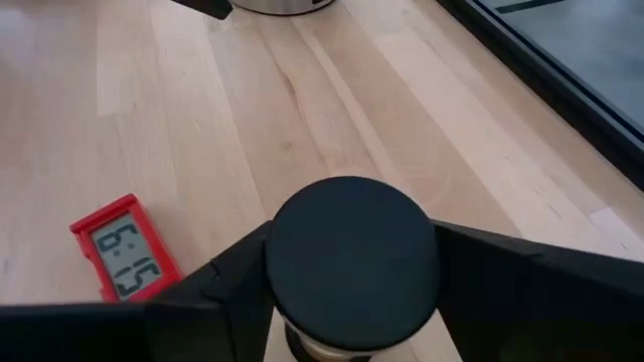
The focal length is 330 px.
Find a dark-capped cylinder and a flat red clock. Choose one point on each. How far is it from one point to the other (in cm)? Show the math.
Dark-capped cylinder: pixel (351, 255), depth: about 8.3 cm
Flat red clock: pixel (127, 249), depth: about 17.1 cm
Gap in the image plane: about 11.1 cm
Depth gap = 17.1 - 8.3 = 8.8 cm
Straight-line distance = sqrt(gap in the image plane^2 + depth gap^2) = sqrt(11.1^2 + 8.8^2) = 14.2 cm
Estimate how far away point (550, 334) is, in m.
0.052
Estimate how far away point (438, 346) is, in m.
0.162
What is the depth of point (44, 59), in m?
0.272
